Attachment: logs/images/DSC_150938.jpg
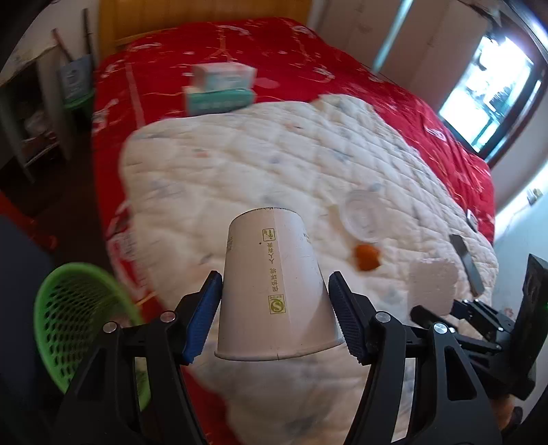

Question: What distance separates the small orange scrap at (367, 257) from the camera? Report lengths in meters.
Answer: 0.279 meters.

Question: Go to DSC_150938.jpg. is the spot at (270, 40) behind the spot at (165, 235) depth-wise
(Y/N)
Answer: Y.

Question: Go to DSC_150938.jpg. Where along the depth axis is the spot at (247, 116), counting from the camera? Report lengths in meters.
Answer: 0.399 meters.

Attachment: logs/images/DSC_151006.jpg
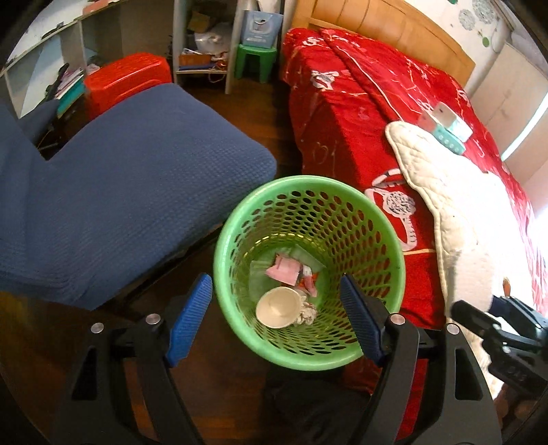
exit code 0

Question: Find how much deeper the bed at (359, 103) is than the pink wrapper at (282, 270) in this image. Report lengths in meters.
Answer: 0.109 meters.

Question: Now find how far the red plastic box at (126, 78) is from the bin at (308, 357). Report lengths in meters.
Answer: 0.774 meters.

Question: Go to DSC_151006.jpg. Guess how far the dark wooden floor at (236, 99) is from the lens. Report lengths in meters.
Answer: 1.140 meters.

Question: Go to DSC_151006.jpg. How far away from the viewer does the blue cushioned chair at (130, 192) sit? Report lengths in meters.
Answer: 0.264 meters.

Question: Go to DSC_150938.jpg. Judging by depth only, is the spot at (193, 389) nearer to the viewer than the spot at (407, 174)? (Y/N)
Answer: Y.

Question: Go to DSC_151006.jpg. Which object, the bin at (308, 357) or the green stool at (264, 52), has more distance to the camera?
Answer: The green stool.

